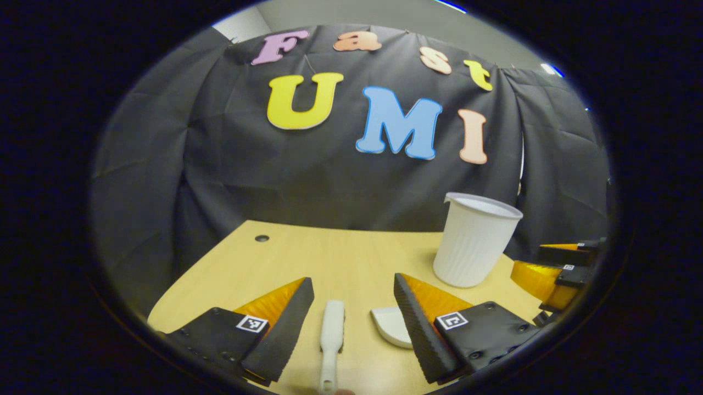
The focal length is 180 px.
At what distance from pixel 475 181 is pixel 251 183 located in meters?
1.042

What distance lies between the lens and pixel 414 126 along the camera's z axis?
637mm

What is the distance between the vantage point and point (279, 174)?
684 mm

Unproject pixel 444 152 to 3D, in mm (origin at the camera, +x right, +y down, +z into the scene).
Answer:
(411, -238, 672)

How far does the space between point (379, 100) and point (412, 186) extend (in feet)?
1.451

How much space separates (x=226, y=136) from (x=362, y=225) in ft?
2.633

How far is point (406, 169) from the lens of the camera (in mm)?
696

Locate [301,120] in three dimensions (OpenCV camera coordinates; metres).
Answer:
(-0.200, -0.361, 0.614)

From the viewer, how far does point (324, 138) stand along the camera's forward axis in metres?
0.659

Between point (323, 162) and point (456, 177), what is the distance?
59.9 cm

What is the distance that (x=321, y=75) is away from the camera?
1.889 feet

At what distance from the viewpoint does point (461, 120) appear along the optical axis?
63.2 centimetres

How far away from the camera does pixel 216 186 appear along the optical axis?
0.682m

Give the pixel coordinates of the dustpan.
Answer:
(389, 326)

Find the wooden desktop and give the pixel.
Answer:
[329,258]

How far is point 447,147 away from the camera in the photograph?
665 mm

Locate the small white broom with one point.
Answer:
(332, 336)
